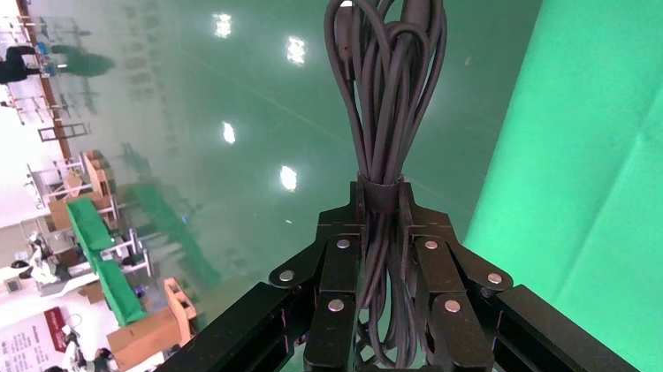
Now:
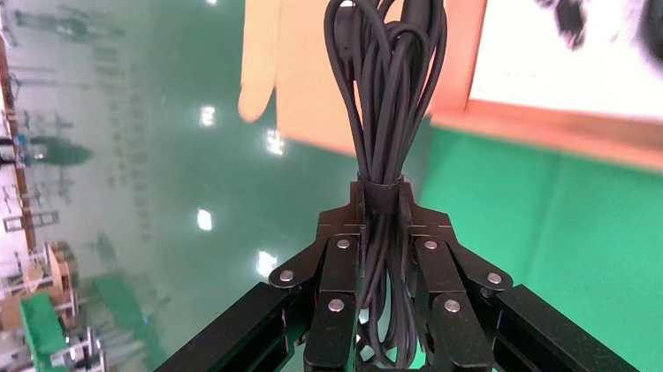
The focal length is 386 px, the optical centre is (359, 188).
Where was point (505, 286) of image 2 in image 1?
on the gripper
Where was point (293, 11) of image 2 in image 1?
out of view
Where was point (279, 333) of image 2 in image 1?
on the gripper
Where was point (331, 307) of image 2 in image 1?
on the gripper
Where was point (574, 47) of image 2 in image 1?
out of view
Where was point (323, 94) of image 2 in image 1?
out of view
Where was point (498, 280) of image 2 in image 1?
on the gripper
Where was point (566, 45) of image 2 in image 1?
out of view
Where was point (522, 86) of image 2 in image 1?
out of view
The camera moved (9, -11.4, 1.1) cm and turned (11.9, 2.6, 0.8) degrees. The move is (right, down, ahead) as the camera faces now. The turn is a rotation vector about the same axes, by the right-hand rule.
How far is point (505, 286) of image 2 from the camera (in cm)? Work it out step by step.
Same point in image 1: it moves with the camera, so can't triangulate
Depth by eye ≈ 10.5 cm
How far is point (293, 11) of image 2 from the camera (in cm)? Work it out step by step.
Same point in image 1: out of view, so can't triangulate
Depth by eye ≈ 35.6 cm
